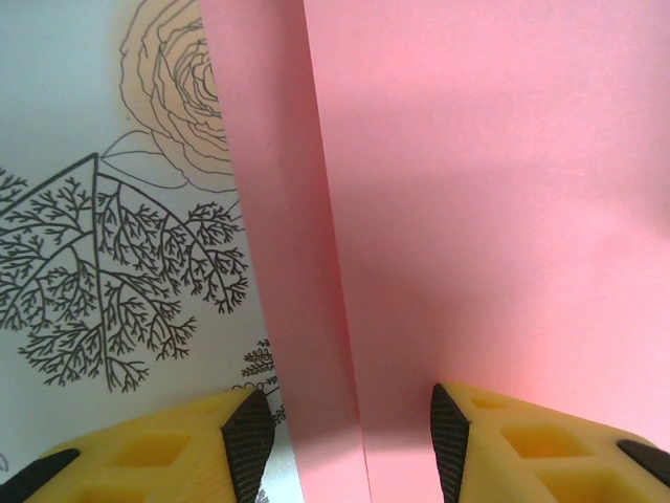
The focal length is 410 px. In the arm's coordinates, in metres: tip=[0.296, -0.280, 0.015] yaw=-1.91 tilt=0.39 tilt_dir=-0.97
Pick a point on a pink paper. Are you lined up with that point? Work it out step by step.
Pink paper: pixel (257, 39)
Where the gripper would land: (345, 400)
Offset right in the picture: about -0.017 m
Offset up in the picture: about 0.077 m
Picture right, in the arm's axes = (cos(yaw), sin(yaw)) = (cos(-1.91), sin(-1.91)) = (-0.333, -0.943)
Picture up, in the arm's axes = (-sin(yaw), cos(yaw)) = (0.943, -0.333)
Move = offset right * picture right + offset up * picture up = -0.017 * (-0.333, -0.943) + 0.077 * (0.943, -0.333) = (0.078, -0.010) m
Goal = tip + move = (0.296, -0.280) + (0.078, -0.010) = (0.374, -0.290) m
Distance to move = sqrt(0.078^2 + (-0.010)^2) = 0.079 m
Lined up (within 0.02 m)? 0.079 >= 0.02, so no
